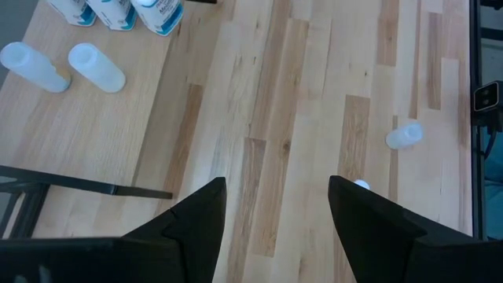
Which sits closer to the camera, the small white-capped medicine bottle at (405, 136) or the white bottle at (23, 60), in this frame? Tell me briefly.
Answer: I'd say the white bottle.
